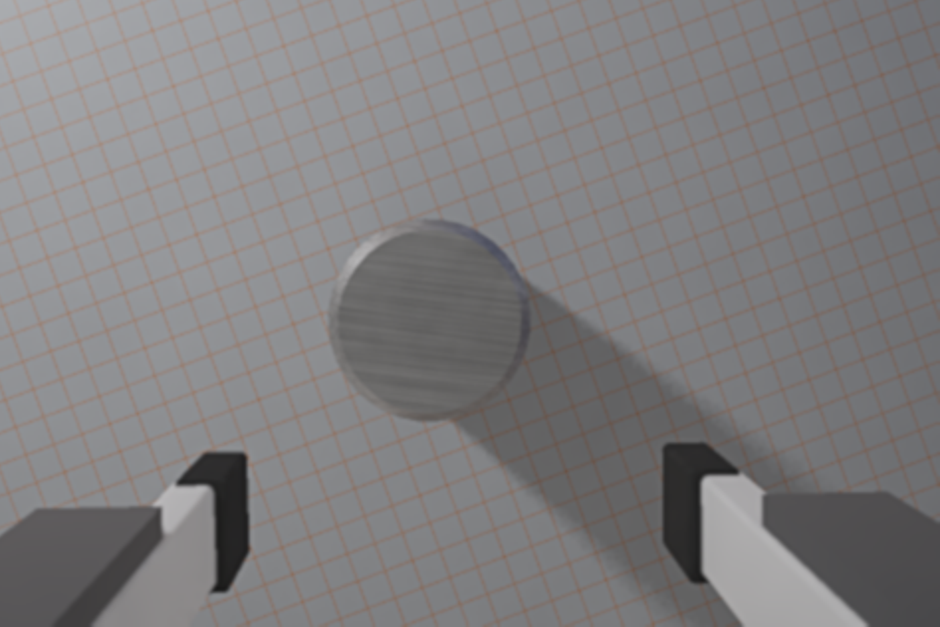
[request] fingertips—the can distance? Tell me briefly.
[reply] 13.2 centimetres from the fingertips.
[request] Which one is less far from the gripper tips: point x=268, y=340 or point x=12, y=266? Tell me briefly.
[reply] I'd say point x=268, y=340.
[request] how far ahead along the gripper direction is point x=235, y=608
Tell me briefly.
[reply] I'd say 23.4 centimetres.
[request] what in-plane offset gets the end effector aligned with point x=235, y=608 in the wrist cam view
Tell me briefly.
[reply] 10.2 centimetres to the left and 14.1 centimetres down to line up with point x=235, y=608.
